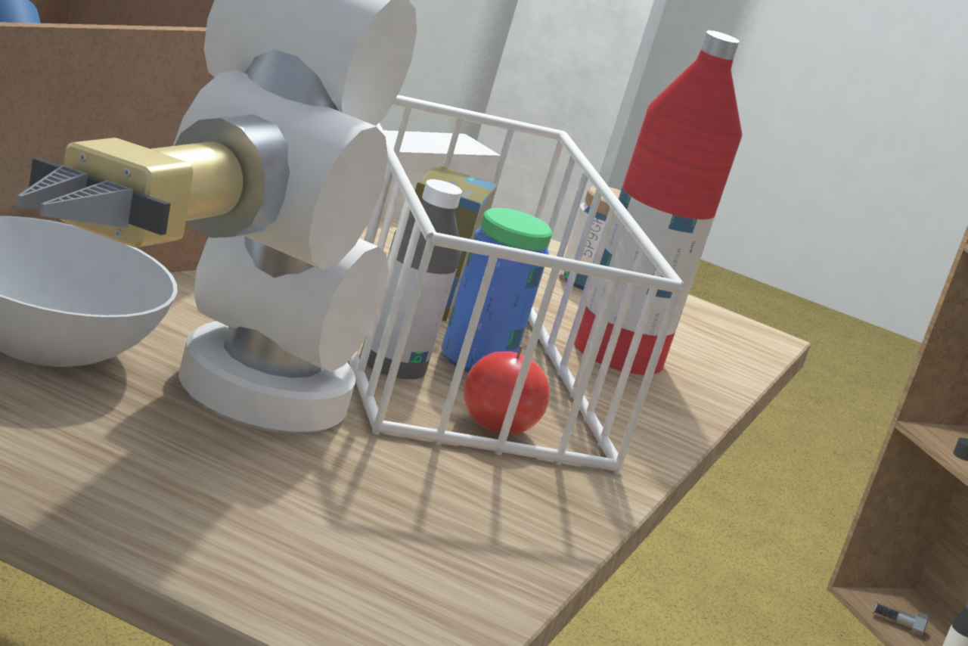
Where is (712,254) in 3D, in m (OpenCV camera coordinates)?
(0.508, -0.152, 4.412)

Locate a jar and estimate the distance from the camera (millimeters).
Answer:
(503, 290), 1668 millimeters

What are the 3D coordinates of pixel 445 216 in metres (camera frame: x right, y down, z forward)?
(-0.031, -0.086, 1.612)

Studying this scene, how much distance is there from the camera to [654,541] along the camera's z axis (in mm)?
2988

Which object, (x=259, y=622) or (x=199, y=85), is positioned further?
(x=199, y=85)

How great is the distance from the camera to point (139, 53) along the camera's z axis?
62.35 inches

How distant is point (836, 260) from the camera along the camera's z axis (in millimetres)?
4324

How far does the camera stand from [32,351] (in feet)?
4.712

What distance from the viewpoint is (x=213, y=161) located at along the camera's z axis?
48.74 inches

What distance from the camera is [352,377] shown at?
1.530 meters

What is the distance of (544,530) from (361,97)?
34.8cm

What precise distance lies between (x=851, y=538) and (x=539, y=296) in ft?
3.904

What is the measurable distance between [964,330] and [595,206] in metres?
1.281

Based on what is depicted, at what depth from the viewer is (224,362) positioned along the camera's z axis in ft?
4.872

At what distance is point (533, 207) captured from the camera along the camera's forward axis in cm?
338.6

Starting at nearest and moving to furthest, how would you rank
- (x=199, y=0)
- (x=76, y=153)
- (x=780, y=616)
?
1. (x=76, y=153)
2. (x=199, y=0)
3. (x=780, y=616)

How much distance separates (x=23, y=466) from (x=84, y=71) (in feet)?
1.212

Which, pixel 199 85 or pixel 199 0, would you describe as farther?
pixel 199 0
